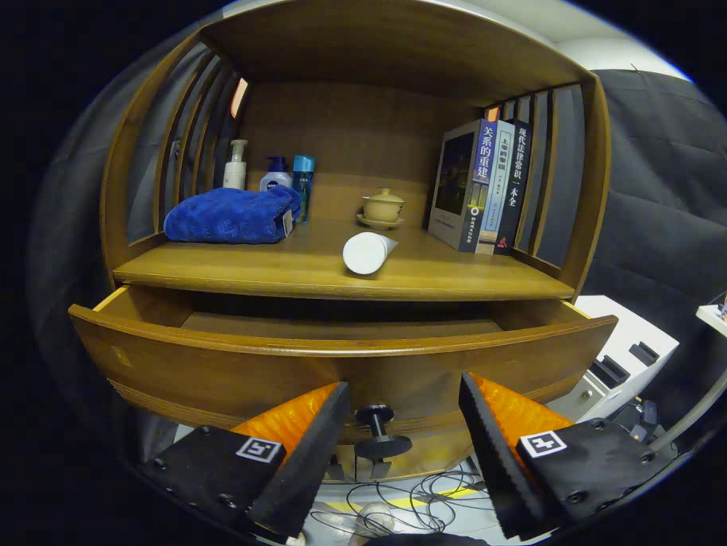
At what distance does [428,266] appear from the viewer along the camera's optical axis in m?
0.293

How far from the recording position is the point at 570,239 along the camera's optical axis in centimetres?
27.0

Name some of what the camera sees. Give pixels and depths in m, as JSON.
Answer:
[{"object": "worktop", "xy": [332, 273], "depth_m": 0.244}, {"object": "wooden drawer", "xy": [332, 365], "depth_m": 0.127}]

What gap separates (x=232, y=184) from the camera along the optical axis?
1.467 feet

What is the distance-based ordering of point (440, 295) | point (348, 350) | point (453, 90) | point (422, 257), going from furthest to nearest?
point (453, 90)
point (422, 257)
point (440, 295)
point (348, 350)

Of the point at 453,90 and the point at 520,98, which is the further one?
the point at 453,90

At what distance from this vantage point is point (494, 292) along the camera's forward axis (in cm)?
24.0

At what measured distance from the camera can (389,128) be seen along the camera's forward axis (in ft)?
1.617

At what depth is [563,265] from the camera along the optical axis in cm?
28.0

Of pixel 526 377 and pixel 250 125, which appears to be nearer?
pixel 526 377

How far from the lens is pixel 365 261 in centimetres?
23.4

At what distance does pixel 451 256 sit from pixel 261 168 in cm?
44.9

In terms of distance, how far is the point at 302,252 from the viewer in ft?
0.995

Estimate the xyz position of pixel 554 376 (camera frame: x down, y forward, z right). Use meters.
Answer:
(0.104, 0.163, 0.162)

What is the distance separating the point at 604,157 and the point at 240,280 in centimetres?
44.7

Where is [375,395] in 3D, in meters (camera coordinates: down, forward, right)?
(0.083, 0.139, 0.004)

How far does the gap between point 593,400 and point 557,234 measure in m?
1.004

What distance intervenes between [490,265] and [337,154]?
407mm
